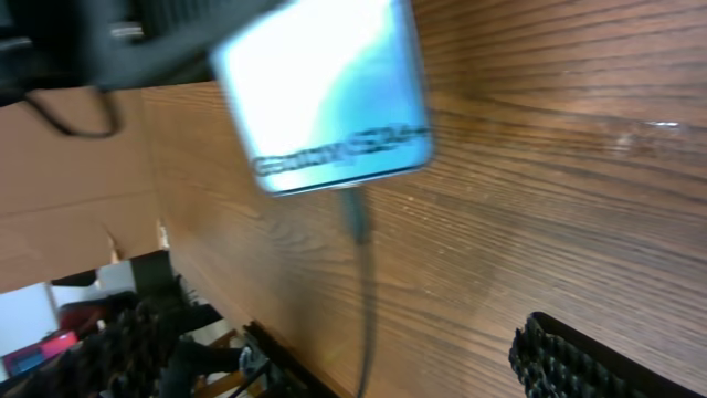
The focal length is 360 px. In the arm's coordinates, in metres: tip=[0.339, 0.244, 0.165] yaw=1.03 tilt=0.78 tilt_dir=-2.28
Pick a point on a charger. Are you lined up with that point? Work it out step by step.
Charger: pixel (354, 219)
Going straight down, the gripper lands at: (555, 195)
Offset right in the image ~ -0.171 m
Offset up in the image ~ -0.063 m
Image right, in the arm's axes = (cos(yaw), sin(yaw)) = (cos(1.03), sin(1.03)) = (0.515, 0.857)
Image up, in the arm's axes = (-sin(yaw), cos(yaw)) = (-0.857, 0.515)
Move = offset right * image right + offset up * image up = -0.171 * (0.515, 0.857) + (-0.063) * (-0.857, 0.515) = (-0.034, -0.179) m
New position = tip + move = (0.339, 0.244) + (-0.034, -0.179) = (0.305, 0.065) m
Distance to move = sqrt((-0.034)**2 + (-0.179)**2) = 0.182 m
Lined up (within 0.02 m)? 0.182 >= 0.02, so no
